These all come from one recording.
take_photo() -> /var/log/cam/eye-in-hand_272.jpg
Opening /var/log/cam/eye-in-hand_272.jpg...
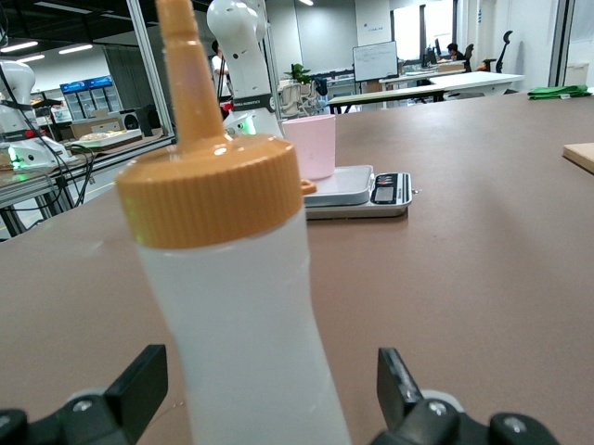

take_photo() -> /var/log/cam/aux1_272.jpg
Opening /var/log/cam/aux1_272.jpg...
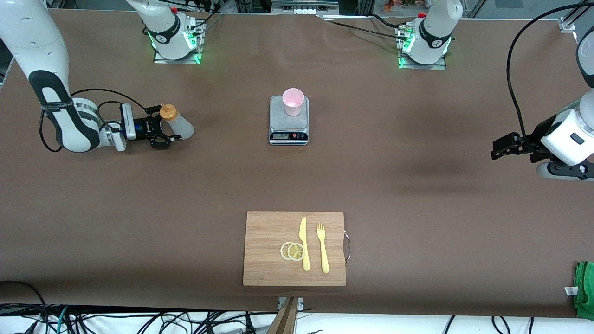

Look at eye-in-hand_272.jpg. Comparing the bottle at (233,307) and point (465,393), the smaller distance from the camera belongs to the bottle at (233,307).
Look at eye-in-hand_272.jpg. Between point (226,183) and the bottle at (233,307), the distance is 35 mm.
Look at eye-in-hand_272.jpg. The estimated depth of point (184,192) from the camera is 83 mm.
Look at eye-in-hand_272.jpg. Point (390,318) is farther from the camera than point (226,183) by 189 mm.
